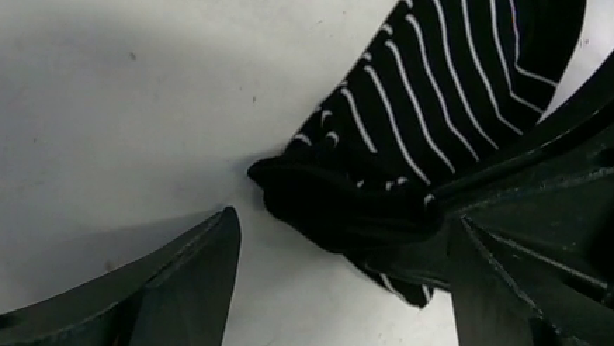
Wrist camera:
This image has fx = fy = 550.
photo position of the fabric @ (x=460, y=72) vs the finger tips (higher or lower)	Higher
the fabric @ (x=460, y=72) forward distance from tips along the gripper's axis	68 mm
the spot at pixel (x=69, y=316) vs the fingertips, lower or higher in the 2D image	Lower
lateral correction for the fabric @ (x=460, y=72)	Right
